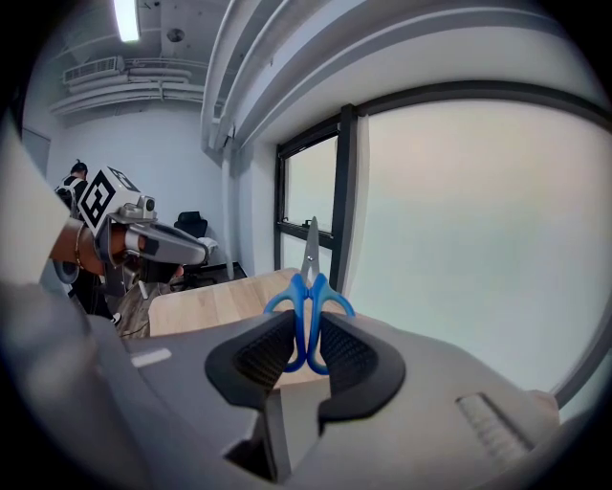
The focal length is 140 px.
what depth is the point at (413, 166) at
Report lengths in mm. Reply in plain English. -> The point at (413, 166) sits 568 mm from the camera.
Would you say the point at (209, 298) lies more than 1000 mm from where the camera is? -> no
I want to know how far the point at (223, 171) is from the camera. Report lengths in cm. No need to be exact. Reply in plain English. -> Measured from the camera, the point at (223, 171) is 160 cm away.
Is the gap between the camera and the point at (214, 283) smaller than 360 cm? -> yes
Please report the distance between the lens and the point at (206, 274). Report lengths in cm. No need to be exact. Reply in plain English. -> Relative to the camera, the point at (206, 274) sits at a depth of 204 cm.
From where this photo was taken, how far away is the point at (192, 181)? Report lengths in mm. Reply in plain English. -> The point at (192, 181) sits 1634 mm from the camera.
